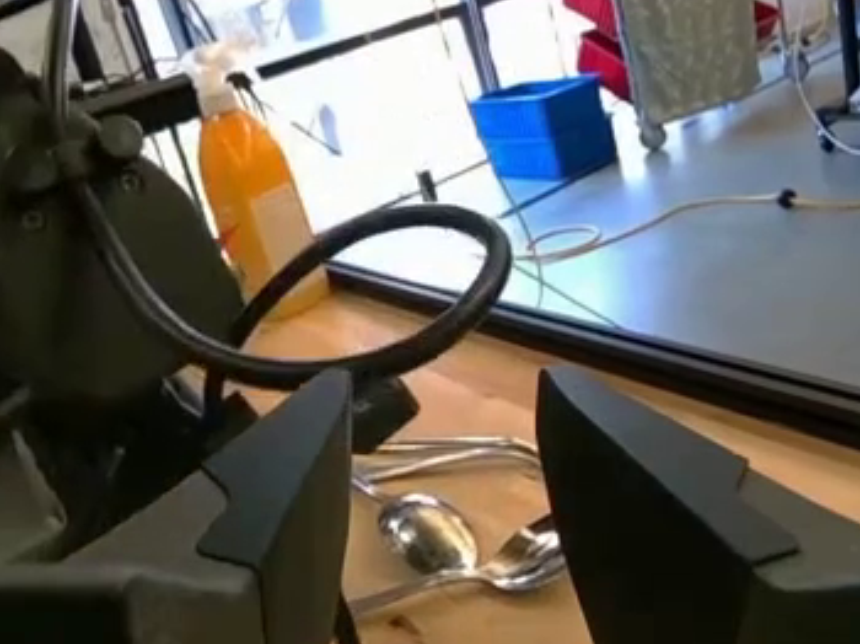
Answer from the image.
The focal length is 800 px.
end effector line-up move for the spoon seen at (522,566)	right: 52 mm; down: 189 mm
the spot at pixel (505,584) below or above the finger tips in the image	below
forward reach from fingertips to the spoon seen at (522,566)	187 mm
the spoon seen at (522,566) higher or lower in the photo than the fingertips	lower
